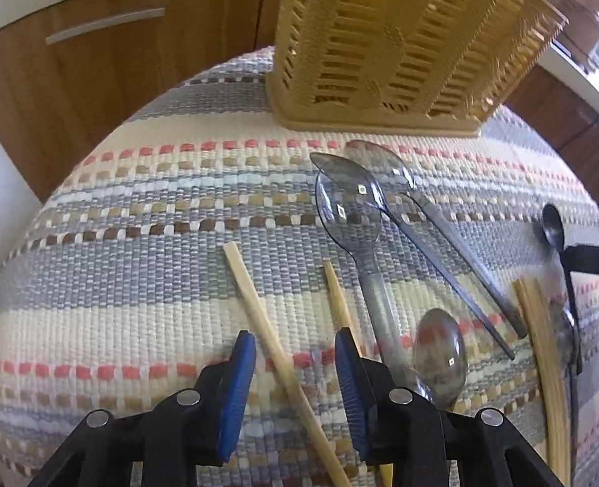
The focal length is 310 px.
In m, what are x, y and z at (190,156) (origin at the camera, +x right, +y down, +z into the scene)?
(-0.063, -0.051, 0.166)

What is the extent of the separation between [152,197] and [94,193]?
0.125 ft

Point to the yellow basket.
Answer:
(397,28)

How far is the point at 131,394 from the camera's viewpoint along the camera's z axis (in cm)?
10.7

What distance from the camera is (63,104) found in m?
0.283

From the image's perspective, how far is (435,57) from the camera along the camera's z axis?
5.69 inches

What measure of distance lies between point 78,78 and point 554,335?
0.536 meters

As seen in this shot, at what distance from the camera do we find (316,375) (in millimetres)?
125

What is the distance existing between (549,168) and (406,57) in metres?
0.240

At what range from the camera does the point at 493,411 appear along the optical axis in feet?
0.208

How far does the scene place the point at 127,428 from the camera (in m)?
0.063

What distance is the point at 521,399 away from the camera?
133 mm

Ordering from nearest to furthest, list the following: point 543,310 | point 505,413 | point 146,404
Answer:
point 146,404 < point 505,413 < point 543,310

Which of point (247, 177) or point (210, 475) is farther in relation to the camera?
point (247, 177)

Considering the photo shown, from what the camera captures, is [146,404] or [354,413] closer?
[354,413]

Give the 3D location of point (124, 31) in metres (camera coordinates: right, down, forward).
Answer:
(-0.188, -0.235, 0.234)

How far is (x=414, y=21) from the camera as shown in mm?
121

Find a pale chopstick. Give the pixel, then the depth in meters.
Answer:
[277,348], 0.127 meters
